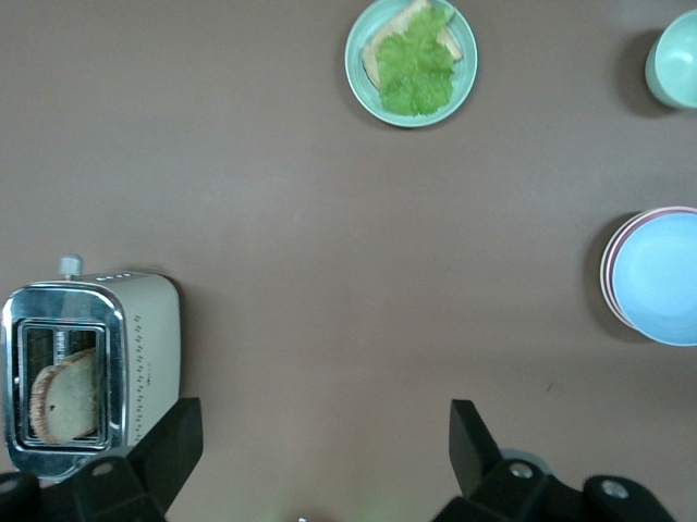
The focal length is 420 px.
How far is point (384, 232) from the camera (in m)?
0.662
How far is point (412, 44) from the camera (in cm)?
61.0
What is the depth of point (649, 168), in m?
0.656
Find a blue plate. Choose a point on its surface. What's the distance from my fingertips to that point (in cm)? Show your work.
Where the fingertips would meet: at (325, 425), depth ≈ 16.4 cm
Blue plate: at (655, 272), depth ≈ 65.4 cm
Forward = object depth − fingertip depth = 65.4 − 16.4 = 49.0 cm
Right of the fingertips ≈ 48.4 cm
Down from the fingertips ≈ -5.2 cm
Total distance = √(forward² + right² + down²) = √(49.0² + 48.4² + (-5.2)²) = 69.1 cm
